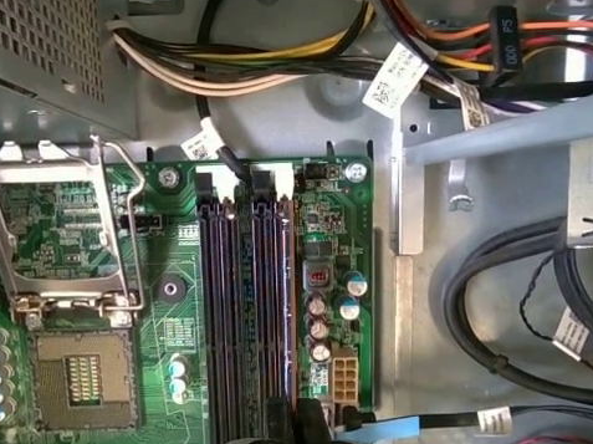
Exceeds 0.7 in in width: the processor socket at (x=86, y=382)?
(A) No (B) Yes
Answer:
B
How far away from the viewer does the connector at (x=344, y=379) sit?
(A) 7.5 in (B) 2.5 in (C) 4.3 in
Answer:
A
